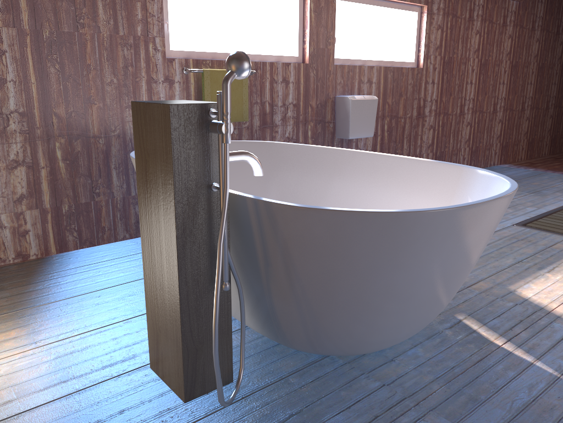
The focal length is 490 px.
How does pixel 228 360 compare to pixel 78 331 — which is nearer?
pixel 228 360

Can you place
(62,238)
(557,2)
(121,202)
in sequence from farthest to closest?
1. (557,2)
2. (121,202)
3. (62,238)

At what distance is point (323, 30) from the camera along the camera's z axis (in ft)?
13.0

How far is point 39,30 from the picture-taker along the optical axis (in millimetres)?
2684

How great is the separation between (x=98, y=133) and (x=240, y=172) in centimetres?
90

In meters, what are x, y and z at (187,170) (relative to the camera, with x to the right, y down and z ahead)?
(-0.27, -0.12, 1.43)

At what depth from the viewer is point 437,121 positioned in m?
5.24

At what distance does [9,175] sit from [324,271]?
2076 millimetres

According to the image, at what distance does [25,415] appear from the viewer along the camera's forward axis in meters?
1.53

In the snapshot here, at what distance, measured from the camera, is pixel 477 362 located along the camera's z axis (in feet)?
6.03

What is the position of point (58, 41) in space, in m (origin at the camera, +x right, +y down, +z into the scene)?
(-1.26, -0.96, 2.75)

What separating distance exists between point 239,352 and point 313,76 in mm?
2717

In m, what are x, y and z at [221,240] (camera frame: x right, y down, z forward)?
(-0.18, 0.09, 1.42)

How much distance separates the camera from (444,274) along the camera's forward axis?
165 centimetres

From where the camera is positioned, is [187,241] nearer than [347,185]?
Yes

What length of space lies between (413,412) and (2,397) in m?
1.35

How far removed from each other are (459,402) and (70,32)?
271cm

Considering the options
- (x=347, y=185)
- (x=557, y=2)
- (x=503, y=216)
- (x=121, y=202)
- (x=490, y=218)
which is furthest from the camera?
(x=557, y=2)

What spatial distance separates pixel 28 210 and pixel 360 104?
2.68 m

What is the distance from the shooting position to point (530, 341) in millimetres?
1983

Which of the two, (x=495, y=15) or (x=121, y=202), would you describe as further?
(x=495, y=15)

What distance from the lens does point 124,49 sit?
2.99 metres

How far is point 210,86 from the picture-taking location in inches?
130
